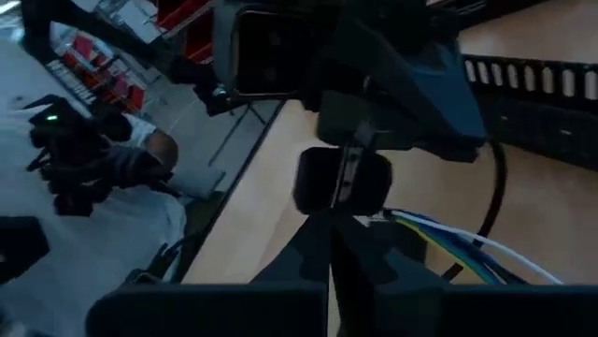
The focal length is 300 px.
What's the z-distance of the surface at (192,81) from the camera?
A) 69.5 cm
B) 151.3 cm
A
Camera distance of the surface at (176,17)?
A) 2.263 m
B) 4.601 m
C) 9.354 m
A
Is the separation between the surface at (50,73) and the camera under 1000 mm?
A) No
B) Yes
B
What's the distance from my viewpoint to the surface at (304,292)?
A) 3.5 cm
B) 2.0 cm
A
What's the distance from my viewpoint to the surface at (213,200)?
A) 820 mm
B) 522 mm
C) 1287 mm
A
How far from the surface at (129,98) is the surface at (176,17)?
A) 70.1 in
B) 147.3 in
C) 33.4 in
A
